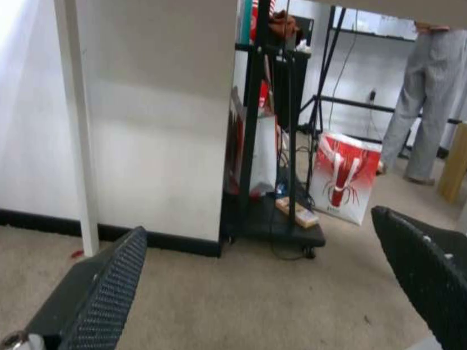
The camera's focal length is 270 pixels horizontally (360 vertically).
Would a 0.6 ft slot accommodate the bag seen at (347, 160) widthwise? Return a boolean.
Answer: false
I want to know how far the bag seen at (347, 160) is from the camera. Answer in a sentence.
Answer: The bag seen at (347, 160) has a depth from the camera of 4.3 ft.
